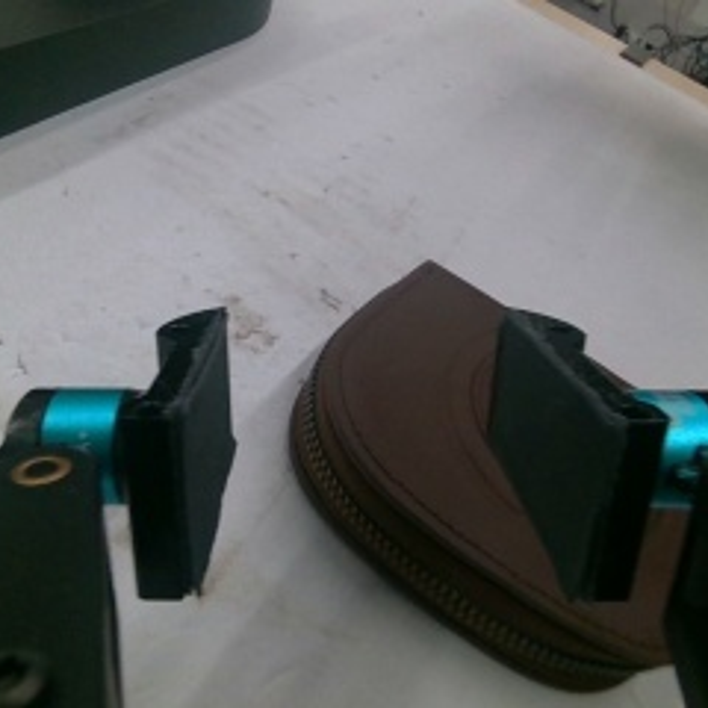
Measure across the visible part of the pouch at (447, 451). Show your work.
Actual span: about 10.1 cm
Edge pixels: (339, 327), (640, 671)
Span in pixels = sqrt((640 - 339)^2 + (671 - 327)^2) = 457 px
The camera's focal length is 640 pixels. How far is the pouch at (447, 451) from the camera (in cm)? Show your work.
Depth = focal length * actual span / span in pixels = 640 * 10.1 / 457 = 14.1 cm
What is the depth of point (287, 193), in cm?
23.2
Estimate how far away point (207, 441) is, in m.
0.091
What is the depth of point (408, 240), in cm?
23.6
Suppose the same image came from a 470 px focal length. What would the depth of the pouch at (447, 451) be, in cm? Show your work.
Depth = focal length * actual span / span in pixels = 470 * 10.1 / 457 = 10.4 cm
